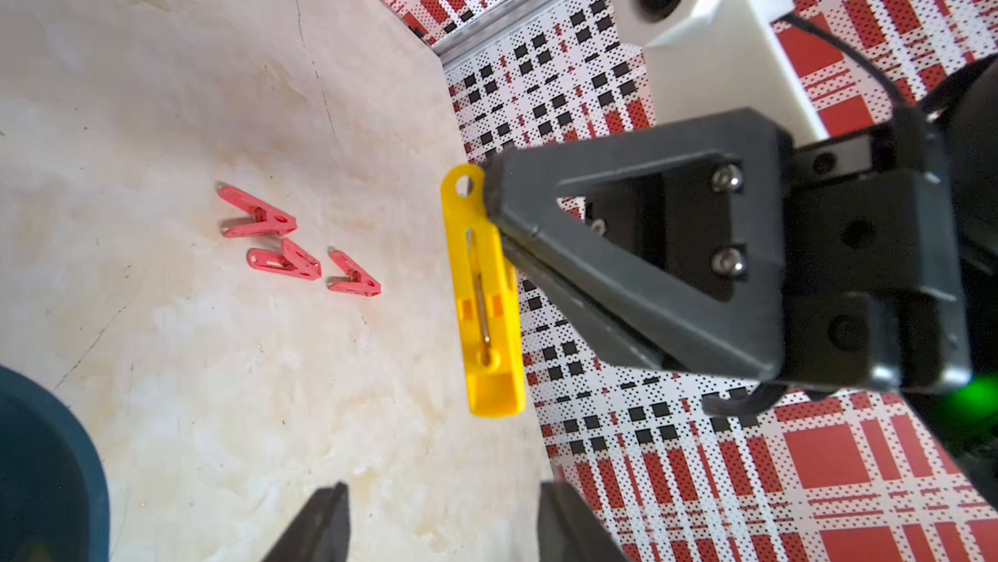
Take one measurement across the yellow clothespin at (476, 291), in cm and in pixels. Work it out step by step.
Physical size ≈ 1.3 cm
Edges: (455, 295), (516, 286)
Size in the image = √((516 − 455)² + (295 − 286)²) = 62 px
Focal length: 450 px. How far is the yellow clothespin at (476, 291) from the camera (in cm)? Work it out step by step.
Distance = focal length × physical size ÷ size in the image = 450 × 1.3 ÷ 62 = 9.4 cm
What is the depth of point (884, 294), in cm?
9.9
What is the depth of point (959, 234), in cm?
10.2
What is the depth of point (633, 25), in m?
0.164
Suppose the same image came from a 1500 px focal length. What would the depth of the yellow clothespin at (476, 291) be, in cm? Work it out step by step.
Distance = focal length × physical size ÷ size in the image = 1500 × 1.3 ÷ 62 = 31.5 cm
